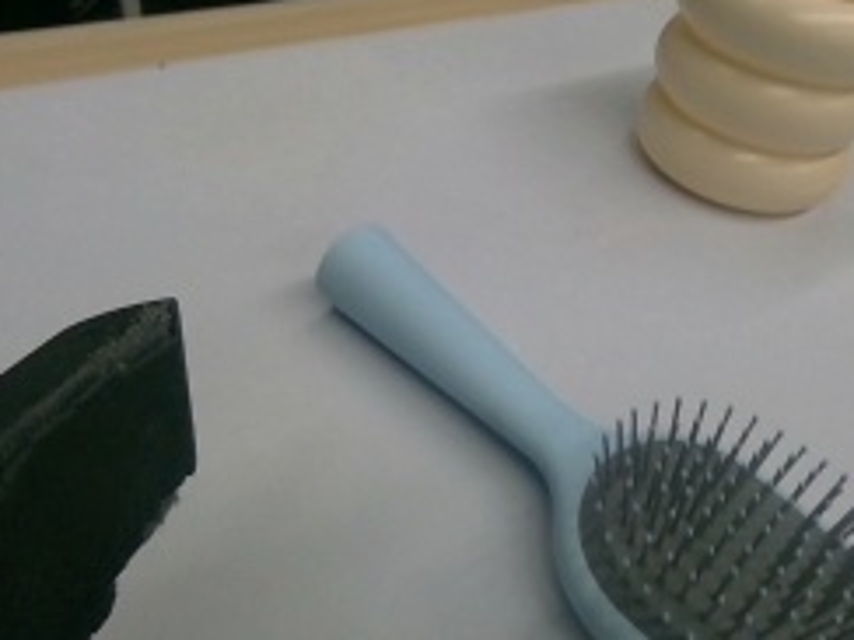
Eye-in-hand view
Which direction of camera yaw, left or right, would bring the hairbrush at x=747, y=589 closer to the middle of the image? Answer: Right.
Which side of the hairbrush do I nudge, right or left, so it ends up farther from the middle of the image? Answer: Left.
